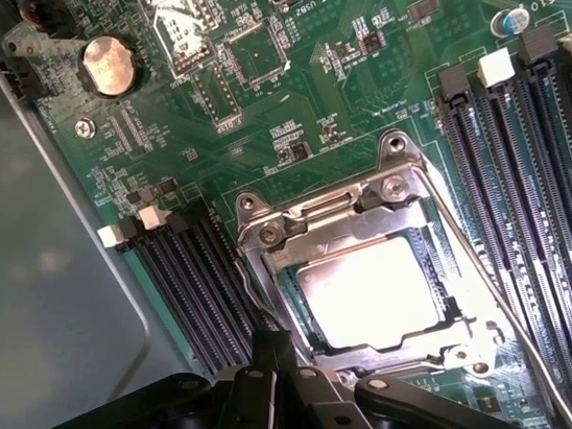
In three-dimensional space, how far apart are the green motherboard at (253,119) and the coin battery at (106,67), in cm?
approx 5.5 centimeters
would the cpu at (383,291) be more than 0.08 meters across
No
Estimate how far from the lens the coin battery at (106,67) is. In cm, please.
I'd estimate 14.5 centimeters.
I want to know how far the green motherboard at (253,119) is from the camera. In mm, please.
Looks like 144 millimeters.
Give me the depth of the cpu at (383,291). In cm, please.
It's 14.7 centimeters away.
